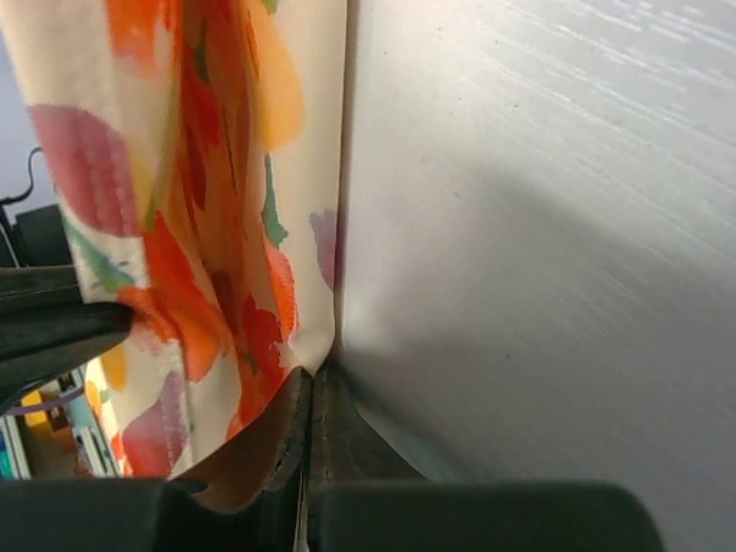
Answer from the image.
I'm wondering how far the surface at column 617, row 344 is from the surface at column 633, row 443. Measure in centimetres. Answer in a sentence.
The surface at column 633, row 443 and the surface at column 617, row 344 are 1.4 centimetres apart.

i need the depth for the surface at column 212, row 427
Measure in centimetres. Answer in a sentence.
The depth of the surface at column 212, row 427 is 12.6 centimetres.

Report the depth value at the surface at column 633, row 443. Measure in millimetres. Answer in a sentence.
From the lens, the surface at column 633, row 443 is about 71 millimetres away.

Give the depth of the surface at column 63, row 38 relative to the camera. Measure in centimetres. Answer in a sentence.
The distance between the lens and the surface at column 63, row 38 is 7.5 centimetres.

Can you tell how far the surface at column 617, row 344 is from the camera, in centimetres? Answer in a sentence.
Looking through the camera, the surface at column 617, row 344 is about 6.8 centimetres away.

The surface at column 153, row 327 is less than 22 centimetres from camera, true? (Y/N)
Y

